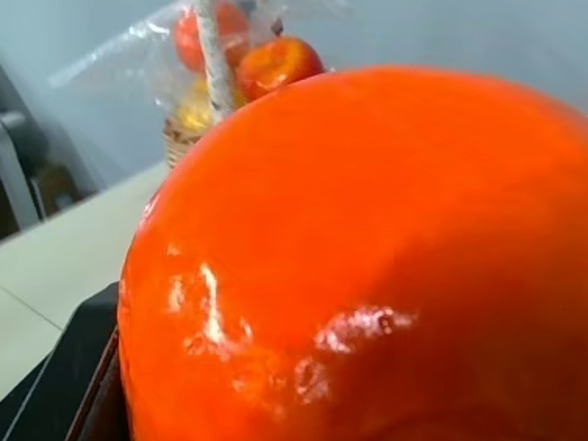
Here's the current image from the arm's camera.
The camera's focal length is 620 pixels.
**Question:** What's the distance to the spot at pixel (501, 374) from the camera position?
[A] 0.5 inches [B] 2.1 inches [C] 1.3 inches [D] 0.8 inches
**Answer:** [B]

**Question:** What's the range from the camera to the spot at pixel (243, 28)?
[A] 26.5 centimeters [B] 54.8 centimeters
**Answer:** [B]

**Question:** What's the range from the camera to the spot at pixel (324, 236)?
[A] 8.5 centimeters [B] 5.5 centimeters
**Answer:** [B]

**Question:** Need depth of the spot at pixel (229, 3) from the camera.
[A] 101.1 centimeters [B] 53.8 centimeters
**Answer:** [B]

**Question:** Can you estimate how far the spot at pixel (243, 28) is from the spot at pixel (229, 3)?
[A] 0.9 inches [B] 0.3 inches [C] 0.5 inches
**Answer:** [A]

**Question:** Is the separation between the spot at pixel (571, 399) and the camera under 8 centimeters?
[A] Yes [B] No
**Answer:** [A]

